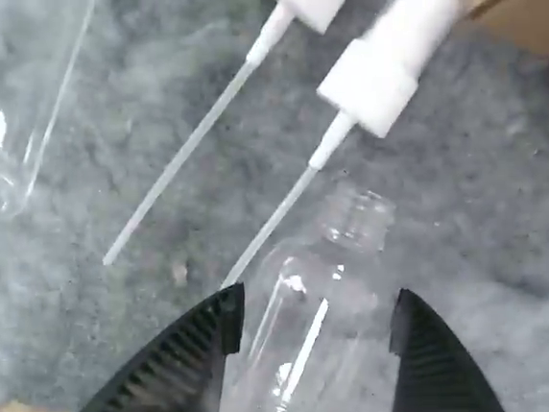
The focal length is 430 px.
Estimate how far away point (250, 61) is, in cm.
15.6
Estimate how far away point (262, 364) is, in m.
0.182
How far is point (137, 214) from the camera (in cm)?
17.3
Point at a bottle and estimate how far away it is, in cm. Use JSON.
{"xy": [29, 38], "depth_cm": 16.4}
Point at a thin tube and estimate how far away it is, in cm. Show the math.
Position in the image: (240, 79)
Edges: (104, 263), (250, 63)
Size in pixels = √((250 - 104)² + (263 - 63)²) = 248 px
Actual size ≈ 9.9 cm
Depth = focal length × actual size / size in pixels = 430 × 9.9 / 248 = 17.2 cm
